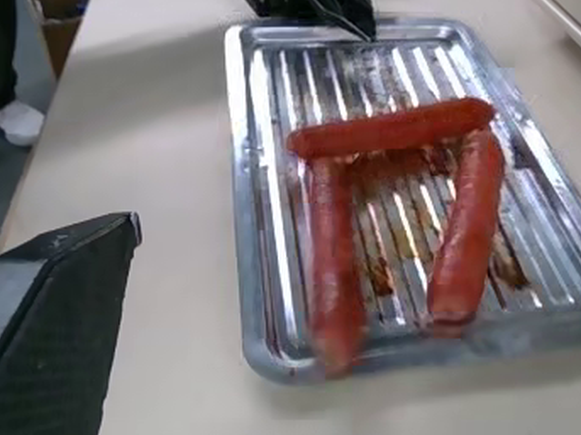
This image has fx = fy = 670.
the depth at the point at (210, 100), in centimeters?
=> 35.2 cm
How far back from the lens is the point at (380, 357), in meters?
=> 0.212 m
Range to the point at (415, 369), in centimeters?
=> 22.3 cm
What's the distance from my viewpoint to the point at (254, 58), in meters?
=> 0.361 m
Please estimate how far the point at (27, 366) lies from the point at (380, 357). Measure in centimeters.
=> 15.6 cm
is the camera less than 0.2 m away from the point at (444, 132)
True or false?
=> false
